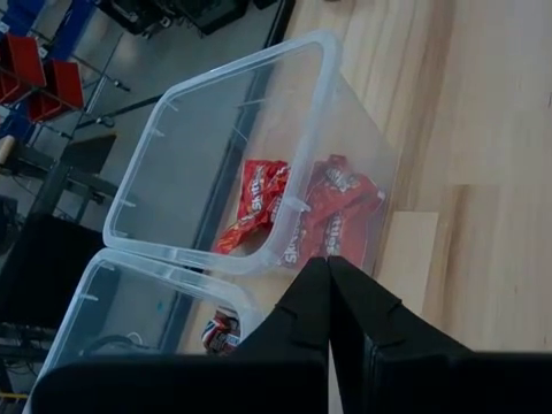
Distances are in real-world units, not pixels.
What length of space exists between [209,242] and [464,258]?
0.314 m

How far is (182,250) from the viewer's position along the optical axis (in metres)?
0.282

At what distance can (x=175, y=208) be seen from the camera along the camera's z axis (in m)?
0.457

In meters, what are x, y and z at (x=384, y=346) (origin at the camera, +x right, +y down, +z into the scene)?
(0.017, 0.022, 0.058)

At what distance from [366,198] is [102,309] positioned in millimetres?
280

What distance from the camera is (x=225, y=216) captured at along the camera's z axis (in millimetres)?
504

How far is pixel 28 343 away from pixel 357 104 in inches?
106.78

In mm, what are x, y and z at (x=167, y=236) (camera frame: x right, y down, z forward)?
(-131, 35, 452)

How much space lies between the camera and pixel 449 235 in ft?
0.984

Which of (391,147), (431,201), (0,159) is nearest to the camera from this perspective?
(431,201)

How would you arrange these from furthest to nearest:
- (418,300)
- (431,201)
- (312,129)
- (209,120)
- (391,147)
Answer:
1. (209,120)
2. (391,147)
3. (431,201)
4. (418,300)
5. (312,129)

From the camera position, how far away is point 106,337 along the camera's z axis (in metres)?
0.382

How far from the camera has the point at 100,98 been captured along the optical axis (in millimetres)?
3813

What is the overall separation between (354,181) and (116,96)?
4.035 meters

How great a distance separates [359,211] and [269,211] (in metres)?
0.124

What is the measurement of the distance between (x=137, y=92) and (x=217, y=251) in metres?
3.552

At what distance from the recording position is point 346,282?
85 mm

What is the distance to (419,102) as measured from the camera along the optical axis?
14.65 inches

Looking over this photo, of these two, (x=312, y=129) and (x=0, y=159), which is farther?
(x=0, y=159)

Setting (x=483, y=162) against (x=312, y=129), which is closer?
(x=312, y=129)

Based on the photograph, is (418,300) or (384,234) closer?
(418,300)

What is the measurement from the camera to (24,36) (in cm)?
318.2

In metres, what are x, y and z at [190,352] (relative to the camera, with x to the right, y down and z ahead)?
(-0.103, 0.175, 0.448)
